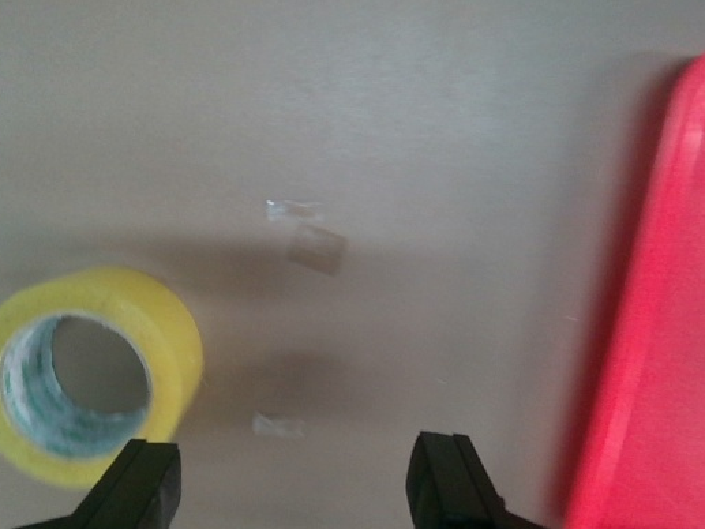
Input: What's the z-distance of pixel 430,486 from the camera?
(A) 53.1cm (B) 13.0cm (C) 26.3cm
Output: (B) 13.0cm
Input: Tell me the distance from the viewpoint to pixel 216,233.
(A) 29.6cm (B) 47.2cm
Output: (A) 29.6cm
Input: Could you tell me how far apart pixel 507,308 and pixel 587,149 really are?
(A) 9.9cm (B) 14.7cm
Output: (A) 9.9cm
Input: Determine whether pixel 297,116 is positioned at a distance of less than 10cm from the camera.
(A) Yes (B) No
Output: (B) No
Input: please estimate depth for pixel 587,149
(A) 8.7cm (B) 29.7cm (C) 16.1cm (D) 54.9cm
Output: (B) 29.7cm
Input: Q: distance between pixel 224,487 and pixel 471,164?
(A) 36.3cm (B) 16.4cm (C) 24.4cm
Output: (C) 24.4cm
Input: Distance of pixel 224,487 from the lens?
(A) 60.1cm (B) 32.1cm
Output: (B) 32.1cm
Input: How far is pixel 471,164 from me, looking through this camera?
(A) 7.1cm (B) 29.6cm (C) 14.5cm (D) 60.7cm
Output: (B) 29.6cm
